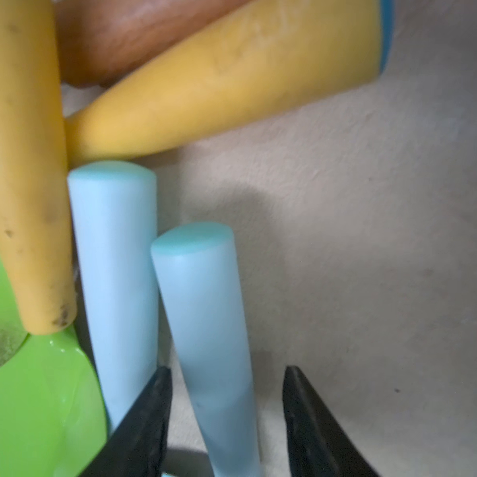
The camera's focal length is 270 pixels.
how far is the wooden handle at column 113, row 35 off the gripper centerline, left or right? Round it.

Left by 3 cm.

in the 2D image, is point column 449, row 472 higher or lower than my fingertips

Lower.

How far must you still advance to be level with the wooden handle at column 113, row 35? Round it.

3 cm.

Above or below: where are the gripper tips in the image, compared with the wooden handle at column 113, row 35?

Below.

